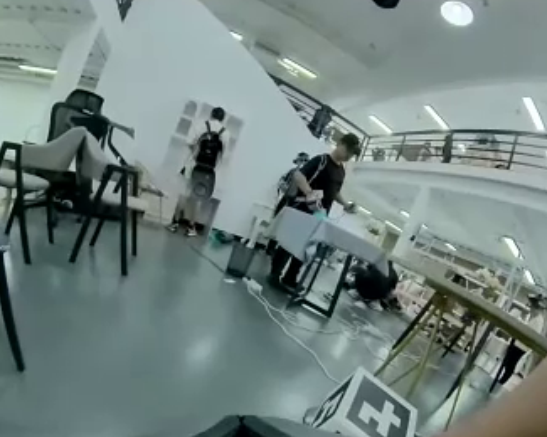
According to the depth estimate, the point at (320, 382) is 1.17m from the camera.
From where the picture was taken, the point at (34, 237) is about 1.49m away.
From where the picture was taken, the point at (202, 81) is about 4.39m away.
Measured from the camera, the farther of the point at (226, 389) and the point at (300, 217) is the point at (300, 217).
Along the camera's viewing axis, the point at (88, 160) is 1.40m out.
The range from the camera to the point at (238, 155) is 4.83m.
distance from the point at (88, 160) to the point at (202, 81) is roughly 3.61m
